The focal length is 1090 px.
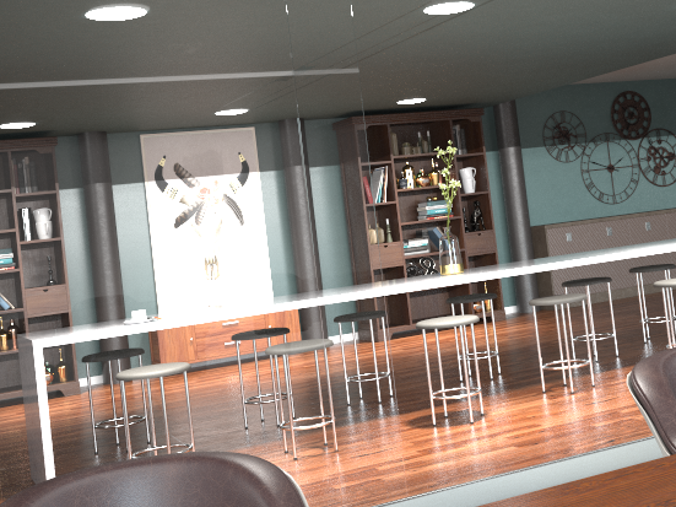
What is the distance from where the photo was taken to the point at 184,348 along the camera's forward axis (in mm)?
3501

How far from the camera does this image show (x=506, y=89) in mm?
9058

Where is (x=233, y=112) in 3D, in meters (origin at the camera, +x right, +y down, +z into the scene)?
(-0.34, -0.46, 3.57)

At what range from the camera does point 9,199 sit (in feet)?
10.9

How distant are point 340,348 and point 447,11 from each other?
7.14 feet

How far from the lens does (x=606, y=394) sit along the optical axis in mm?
5676

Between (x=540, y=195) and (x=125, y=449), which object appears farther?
(x=540, y=195)

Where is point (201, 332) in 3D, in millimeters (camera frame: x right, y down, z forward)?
(-425, 244, 3521)

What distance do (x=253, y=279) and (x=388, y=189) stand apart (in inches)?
247

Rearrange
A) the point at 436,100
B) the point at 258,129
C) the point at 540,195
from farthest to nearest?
the point at 540,195 → the point at 436,100 → the point at 258,129

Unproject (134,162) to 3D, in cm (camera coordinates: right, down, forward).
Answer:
(-63, -28, 345)

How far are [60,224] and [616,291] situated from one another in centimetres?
814

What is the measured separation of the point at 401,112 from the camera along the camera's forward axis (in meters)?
10.1

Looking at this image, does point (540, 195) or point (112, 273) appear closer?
point (112, 273)

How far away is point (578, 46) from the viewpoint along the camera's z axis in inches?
274

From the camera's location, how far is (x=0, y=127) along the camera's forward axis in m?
3.31

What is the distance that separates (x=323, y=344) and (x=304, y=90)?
854 millimetres

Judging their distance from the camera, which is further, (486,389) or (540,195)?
(540,195)

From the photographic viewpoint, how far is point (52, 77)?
132 inches

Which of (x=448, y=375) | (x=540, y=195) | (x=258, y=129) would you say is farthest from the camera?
(x=540, y=195)

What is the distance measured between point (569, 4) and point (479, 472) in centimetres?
245

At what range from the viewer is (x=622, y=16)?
595 cm

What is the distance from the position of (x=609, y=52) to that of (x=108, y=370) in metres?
5.06
